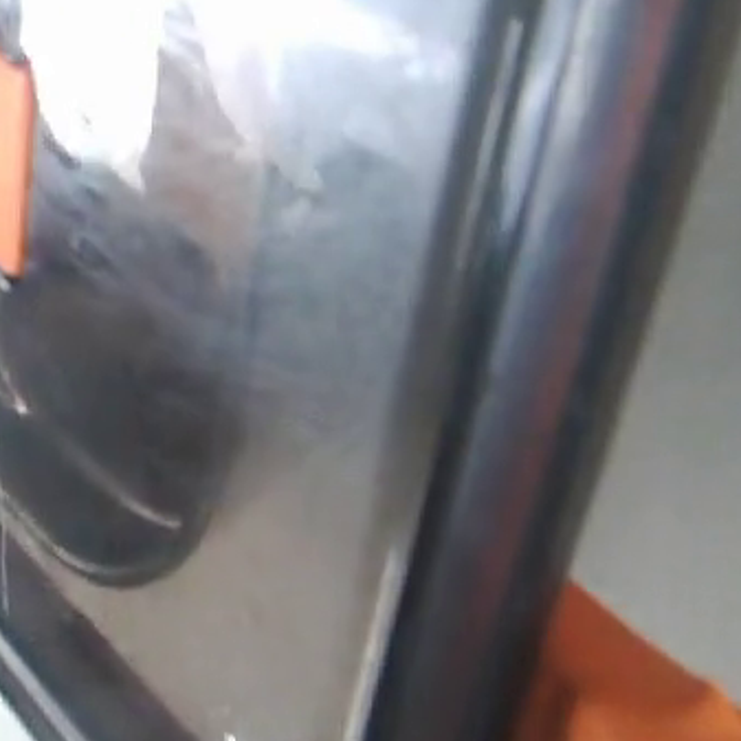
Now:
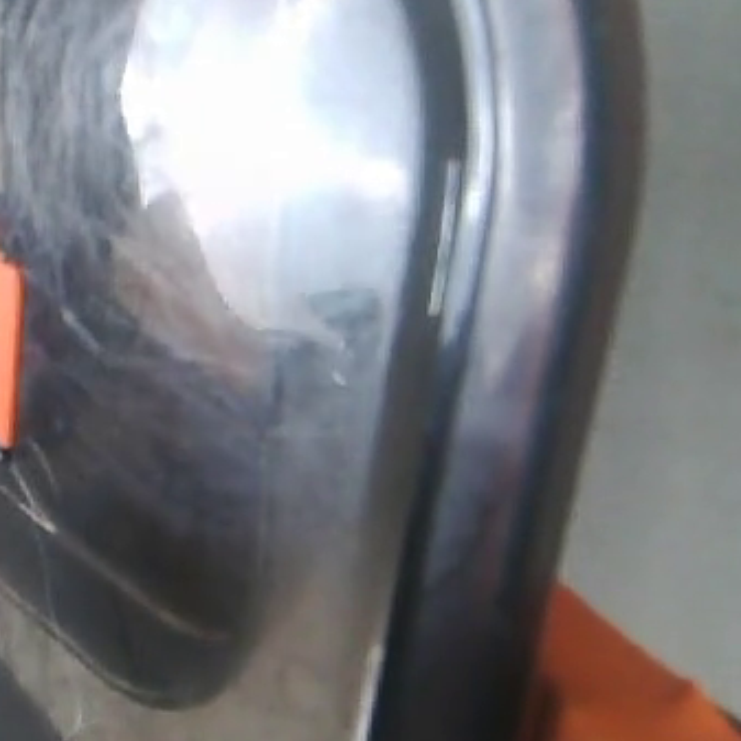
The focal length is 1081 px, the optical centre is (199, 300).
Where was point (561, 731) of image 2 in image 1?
on the gripper
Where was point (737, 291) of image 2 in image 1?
out of view
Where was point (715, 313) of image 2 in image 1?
out of view
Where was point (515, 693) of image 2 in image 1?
on the gripper
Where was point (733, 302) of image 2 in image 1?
out of view
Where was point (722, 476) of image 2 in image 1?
out of view
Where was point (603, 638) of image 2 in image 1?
on the gripper
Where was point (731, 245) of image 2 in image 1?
out of view
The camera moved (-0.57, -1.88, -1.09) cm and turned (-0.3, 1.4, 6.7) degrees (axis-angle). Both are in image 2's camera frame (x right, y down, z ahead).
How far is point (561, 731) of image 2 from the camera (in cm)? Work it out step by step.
Same point in image 1: it moves with the camera, so can't triangulate
Estimated depth ≈ 7.9 cm
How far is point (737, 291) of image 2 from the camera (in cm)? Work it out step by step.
Same point in image 1: out of view, so can't triangulate
Estimated depth ≈ 14.4 cm
